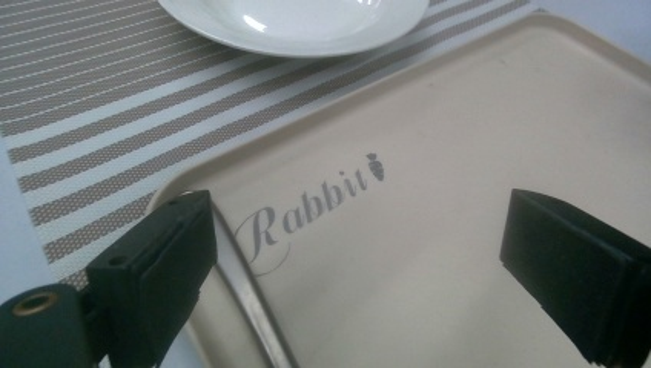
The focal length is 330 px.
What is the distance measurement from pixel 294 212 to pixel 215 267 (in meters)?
0.047

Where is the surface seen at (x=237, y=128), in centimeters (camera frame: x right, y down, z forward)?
(-5.4, -3.4, 20.6)

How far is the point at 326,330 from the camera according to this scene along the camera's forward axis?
14.5 centimetres

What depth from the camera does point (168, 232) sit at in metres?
0.069

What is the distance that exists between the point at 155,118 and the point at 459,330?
204 mm

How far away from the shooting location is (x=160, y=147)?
0.192 m

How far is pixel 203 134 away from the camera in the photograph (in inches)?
7.92

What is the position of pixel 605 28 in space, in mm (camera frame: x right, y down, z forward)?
(272, -150, 319)

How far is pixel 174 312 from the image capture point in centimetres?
6.9

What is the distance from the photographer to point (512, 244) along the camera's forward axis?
8.8cm

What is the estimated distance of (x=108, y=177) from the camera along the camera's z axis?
0.178m

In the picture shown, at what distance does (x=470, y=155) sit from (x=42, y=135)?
0.255m

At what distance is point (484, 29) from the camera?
297 millimetres

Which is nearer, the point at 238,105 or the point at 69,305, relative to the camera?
the point at 69,305

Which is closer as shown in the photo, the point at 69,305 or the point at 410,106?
the point at 69,305

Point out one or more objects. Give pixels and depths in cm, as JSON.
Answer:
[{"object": "metal utensil handle", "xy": [251, 315], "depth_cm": 14.5}]

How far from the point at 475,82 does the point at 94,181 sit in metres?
0.259

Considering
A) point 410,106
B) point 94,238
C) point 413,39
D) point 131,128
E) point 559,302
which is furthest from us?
point 413,39
